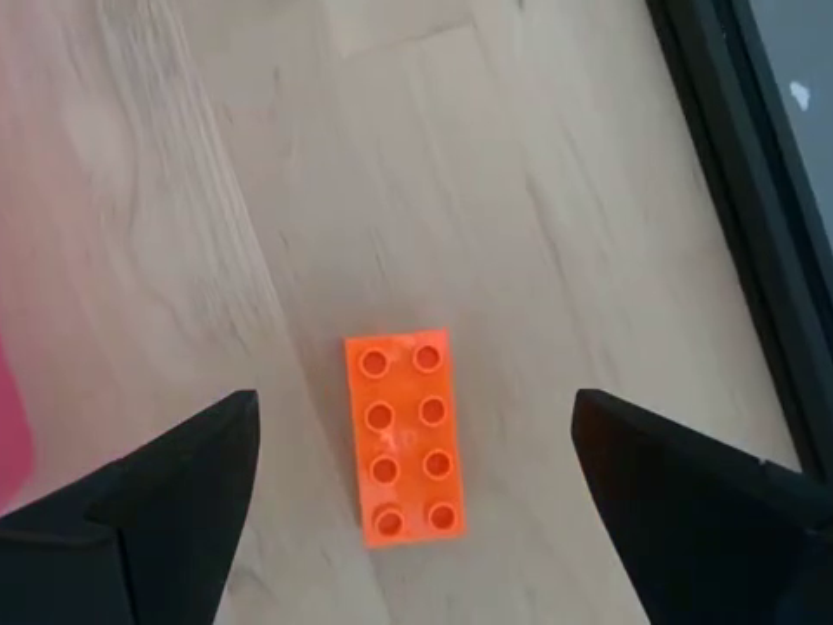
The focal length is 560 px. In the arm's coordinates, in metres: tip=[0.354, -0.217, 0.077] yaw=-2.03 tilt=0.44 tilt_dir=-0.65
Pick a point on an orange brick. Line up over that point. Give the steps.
Orange brick: pixel (403, 438)
Where the gripper would land: (381, 392)
Error right in the picture ~ 0.006 m
Error up in the picture ~ -0.014 m
Picture right, in the arm's axes = (cos(yaw), sin(yaw)) = (cos(-2.03), sin(-2.03)) = (-0.443, -0.896)
Picture up, in the arm's axes = (-sin(yaw), cos(yaw)) = (0.896, -0.443)
Move = error right * picture right + error up * picture up = 0.006 * (-0.443, -0.896) + (-0.014) * (0.896, -0.443) = (-0.015, 0.001) m
Target = tip + move = (0.354, -0.217) + (-0.015, 0.001) = (0.339, -0.216) m
Length of the move = sqrt((-0.015)**2 + 0.001**2) = 0.015 m
Lined up before moving (within 0.02 m)? 0.015 < 0.02, so yes
